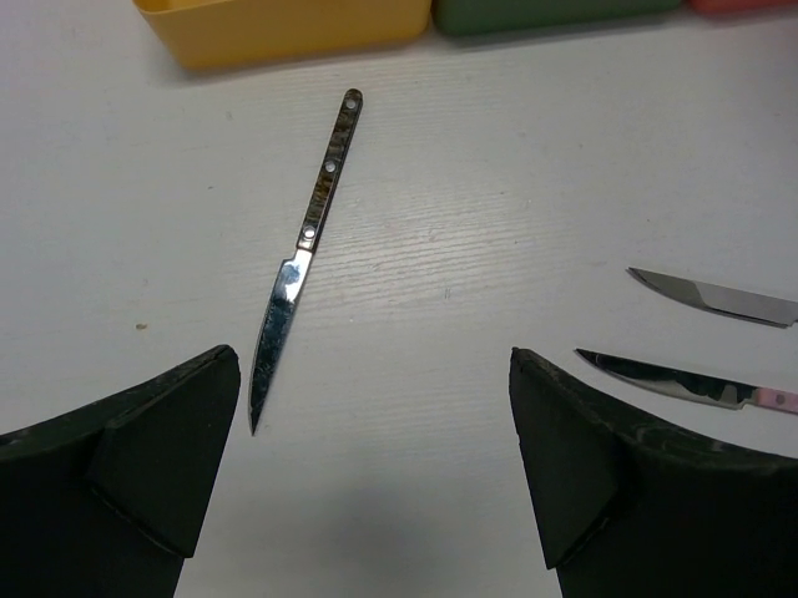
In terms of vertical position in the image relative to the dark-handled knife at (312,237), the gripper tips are further down.
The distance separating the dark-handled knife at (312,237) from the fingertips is 18.5 centimeters.
